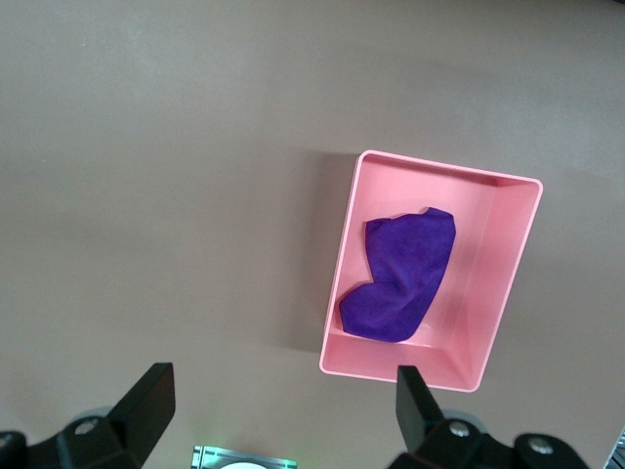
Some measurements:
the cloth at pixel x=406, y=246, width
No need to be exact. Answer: 5 inches or so.
